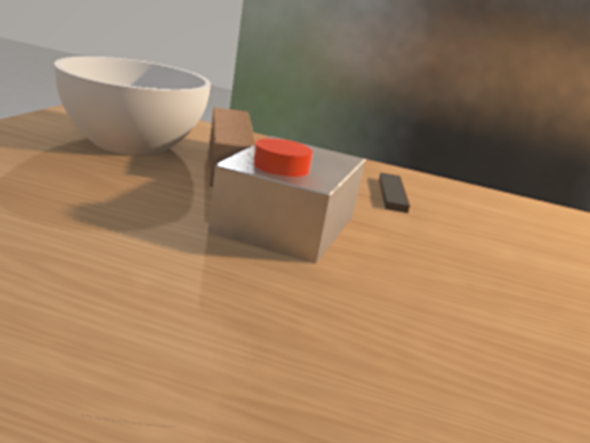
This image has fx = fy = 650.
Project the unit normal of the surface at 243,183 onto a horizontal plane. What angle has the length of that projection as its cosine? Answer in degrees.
approximately 0 deg
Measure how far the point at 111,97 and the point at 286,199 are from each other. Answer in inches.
approximately 5 inches
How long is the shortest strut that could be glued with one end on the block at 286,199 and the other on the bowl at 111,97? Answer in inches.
approximately 2 inches
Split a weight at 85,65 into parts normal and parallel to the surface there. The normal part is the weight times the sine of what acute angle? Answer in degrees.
approximately 4 deg
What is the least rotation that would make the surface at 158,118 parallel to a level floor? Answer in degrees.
approximately 73 deg
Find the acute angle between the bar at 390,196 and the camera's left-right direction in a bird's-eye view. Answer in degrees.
approximately 87 deg
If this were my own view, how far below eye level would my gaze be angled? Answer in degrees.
approximately 21 deg
